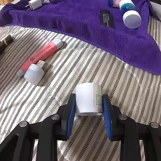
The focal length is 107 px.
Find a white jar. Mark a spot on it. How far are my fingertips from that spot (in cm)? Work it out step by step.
Where the fingertips would meet: at (90, 98), depth: about 12.9 cm
White jar: at (87, 101), depth: about 9.8 cm
Forward = object depth - fingertip depth = 9.8 - 12.9 = -3.1 cm
Right of the fingertips: about -0.2 cm
Down from the fingertips: about -0.7 cm
Distance = sqrt(forward^2 + right^2 + down^2) = sqrt((-3.1)^2 + (-0.2)^2 + (-0.7)^2) = 3.2 cm
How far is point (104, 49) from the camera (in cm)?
16.0
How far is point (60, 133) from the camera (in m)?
0.06
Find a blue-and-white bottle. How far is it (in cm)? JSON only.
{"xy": [130, 12], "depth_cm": 16.3}
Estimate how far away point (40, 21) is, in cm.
17.4
